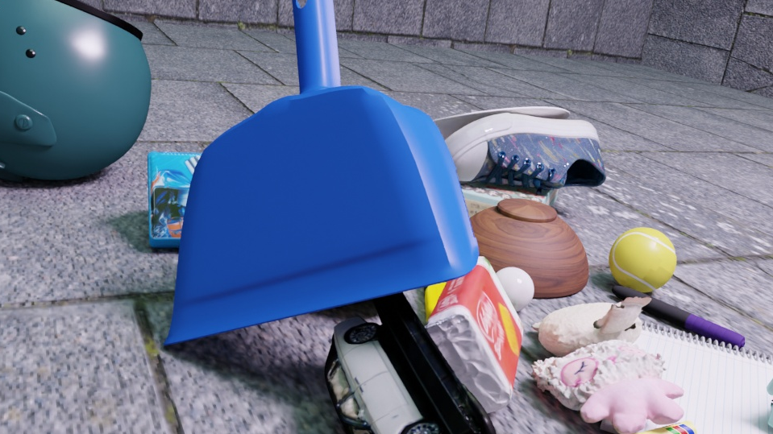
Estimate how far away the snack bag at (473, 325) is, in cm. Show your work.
Endpoints: (433, 284), (505, 406)
Real size ≈ 10.2 cm
Size in pixels = √((505 - 433)² + (406 - 284)²) = 142 px
Focal length ≈ 740 px
Depth = focal length · real size / size in pixels = 740 · 10.2 / 142 = 53.2 cm
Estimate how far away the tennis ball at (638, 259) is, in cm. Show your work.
Endpoints: (608, 259), (676, 259)
Real size ≈ 6.8 cm
Size in pixels = 676 - 608 = 68 px
Depth = focal length · real size / size in pixels = 740 · 6.8 / 68 = 74.0 cm
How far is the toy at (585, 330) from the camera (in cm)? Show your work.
Endpoints: (533, 326), (648, 304)
Real size ≈ 9.3 cm
Size in pixels = √((648 - 533)² + (326 - 304)²) = 117 px
Depth = focal length · real size / size in pixels = 740 · 9.3 / 117 = 58.8 cm
